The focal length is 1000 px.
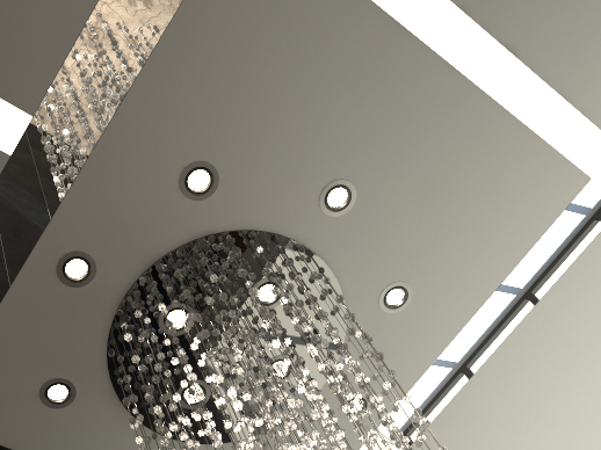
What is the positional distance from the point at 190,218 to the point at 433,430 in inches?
84.7

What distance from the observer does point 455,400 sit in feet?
19.6

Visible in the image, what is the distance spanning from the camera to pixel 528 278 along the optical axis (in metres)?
5.73

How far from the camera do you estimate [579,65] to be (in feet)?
17.2

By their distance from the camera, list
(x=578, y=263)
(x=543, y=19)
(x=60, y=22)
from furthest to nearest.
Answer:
(x=578, y=263) > (x=543, y=19) > (x=60, y=22)

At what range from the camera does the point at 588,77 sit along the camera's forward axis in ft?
17.3

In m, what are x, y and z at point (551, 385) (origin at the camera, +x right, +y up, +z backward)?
(1.53, -0.97, -6.17)

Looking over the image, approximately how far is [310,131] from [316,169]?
194mm

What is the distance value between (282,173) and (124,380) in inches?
48.8

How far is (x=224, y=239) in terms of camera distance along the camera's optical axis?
5.01 metres

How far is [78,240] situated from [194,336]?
2.69 ft

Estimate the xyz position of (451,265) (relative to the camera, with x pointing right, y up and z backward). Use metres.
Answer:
(0.80, -0.22, -5.52)

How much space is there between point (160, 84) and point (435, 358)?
7.44 feet

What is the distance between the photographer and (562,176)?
216 inches

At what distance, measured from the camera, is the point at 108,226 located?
4787mm

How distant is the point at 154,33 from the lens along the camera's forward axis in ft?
14.7

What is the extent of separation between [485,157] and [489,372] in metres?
1.37

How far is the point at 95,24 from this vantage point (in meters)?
4.40

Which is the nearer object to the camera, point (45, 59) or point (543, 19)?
point (45, 59)

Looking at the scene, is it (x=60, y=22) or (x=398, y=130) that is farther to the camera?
(x=398, y=130)

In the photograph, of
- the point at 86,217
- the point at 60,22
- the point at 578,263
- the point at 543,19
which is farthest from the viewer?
the point at 578,263

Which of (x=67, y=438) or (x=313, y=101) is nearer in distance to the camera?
(x=313, y=101)

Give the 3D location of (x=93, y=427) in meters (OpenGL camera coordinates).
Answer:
(-1.11, -1.06, -5.24)
